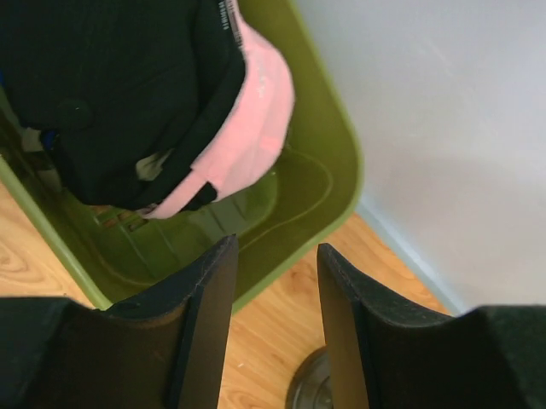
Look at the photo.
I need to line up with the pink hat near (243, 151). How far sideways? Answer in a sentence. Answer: In the left-right direction, the pink hat near (243, 151) is displaced from the claw by 3.2 centimetres to the left.
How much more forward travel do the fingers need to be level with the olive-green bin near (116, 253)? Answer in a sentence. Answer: The gripper's remaining advance to be level with the olive-green bin near (116, 253) is 10.3 centimetres.
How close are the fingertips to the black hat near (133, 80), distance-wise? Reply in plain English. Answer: Distance from the fingertips to the black hat near (133, 80): 13.0 centimetres.
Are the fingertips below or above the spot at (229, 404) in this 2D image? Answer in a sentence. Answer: In the 2D image, the fingertips are above the spot at (229, 404).
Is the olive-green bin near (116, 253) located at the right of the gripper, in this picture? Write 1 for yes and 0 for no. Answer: 0
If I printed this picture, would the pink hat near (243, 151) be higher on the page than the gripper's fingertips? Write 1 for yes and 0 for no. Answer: 1.
